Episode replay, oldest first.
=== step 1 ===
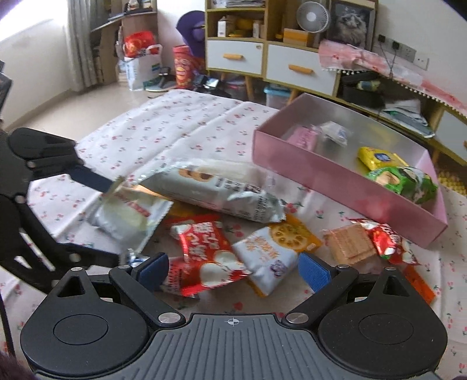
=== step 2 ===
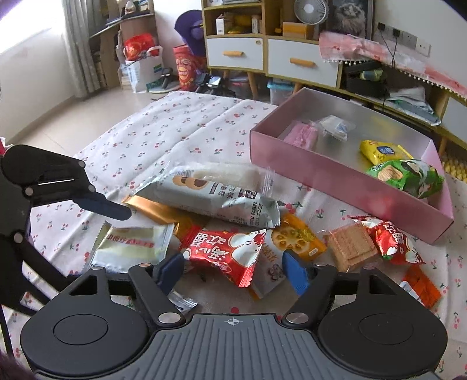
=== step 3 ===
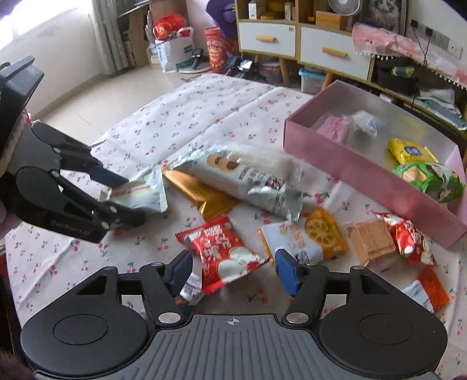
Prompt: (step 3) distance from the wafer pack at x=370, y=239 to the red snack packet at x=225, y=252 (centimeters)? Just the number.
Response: 12.8

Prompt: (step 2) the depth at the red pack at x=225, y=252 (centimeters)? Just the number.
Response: 14.4

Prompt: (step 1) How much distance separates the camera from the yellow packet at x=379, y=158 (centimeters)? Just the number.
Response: 25.7

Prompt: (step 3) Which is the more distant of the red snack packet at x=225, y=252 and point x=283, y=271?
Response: red snack packet at x=225, y=252

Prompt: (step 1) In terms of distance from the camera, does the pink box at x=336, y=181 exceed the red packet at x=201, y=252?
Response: yep

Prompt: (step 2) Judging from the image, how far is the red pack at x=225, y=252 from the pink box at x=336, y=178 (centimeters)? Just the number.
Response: 14.0

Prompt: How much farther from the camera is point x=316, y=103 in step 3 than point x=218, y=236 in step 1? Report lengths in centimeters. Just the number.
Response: 10.2

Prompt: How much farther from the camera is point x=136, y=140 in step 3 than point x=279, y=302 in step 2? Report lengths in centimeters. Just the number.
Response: 16.7

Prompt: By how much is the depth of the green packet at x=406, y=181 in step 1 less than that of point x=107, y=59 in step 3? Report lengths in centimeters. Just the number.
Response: 148.5

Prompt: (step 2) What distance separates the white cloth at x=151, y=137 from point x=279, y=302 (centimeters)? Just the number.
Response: 31.1

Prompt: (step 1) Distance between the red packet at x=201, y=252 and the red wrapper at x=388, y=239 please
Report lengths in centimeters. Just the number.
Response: 16.7

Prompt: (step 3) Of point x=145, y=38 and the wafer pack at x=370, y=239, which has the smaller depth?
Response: wafer pack at x=370, y=239

